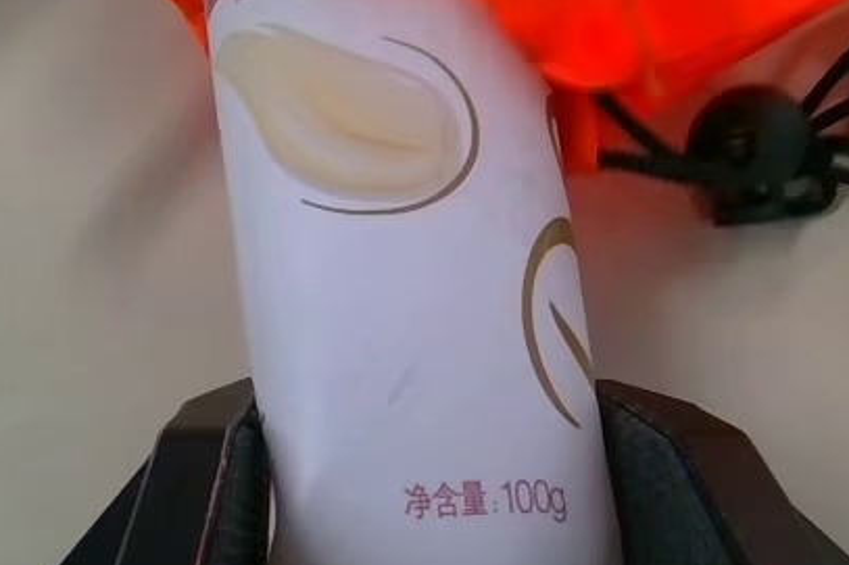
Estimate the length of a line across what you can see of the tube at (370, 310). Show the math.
Real size ~ 3.8 cm
Opposite edges: (244, 320), (583, 295)
Size in the image = sqrt((583 - 244)**2 + (320 - 295)**2) = 340 px
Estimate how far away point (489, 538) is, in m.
0.075
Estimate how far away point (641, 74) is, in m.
0.102
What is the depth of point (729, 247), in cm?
12.1
